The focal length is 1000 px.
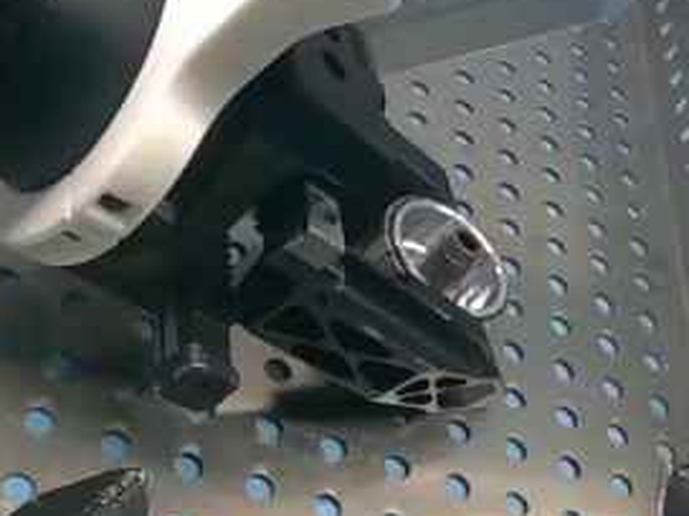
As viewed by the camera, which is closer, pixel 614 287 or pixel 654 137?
pixel 614 287

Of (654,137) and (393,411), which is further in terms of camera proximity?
(654,137)

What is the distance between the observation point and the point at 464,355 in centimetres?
22.2

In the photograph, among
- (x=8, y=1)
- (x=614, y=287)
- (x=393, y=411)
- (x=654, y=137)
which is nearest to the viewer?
(x=8, y=1)

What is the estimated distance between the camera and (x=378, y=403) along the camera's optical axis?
0.750ft

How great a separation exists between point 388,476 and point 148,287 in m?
0.067

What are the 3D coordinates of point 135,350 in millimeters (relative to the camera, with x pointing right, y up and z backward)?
(-44, -19, -209)

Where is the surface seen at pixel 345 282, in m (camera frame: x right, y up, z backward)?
(0.000, -0.005, -0.194)

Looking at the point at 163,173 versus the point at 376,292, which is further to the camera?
the point at 376,292

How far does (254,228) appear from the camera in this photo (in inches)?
7.64

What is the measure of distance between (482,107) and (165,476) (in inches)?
7.05

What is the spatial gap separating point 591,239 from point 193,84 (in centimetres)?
17.5

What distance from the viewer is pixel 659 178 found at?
0.343 m

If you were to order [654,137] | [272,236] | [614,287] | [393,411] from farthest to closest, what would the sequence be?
1. [654,137]
2. [614,287]
3. [393,411]
4. [272,236]

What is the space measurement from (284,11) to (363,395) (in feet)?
0.321

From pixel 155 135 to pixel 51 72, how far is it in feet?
0.058

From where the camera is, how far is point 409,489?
215 mm

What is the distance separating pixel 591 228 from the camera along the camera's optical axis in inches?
12.12

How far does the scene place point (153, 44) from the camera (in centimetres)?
15.9

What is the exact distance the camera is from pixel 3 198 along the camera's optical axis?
17.5 centimetres

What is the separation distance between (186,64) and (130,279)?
0.178ft

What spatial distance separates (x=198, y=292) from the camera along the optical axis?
0.642 feet

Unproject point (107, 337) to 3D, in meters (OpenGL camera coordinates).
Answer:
(-0.050, -0.017, -0.208)
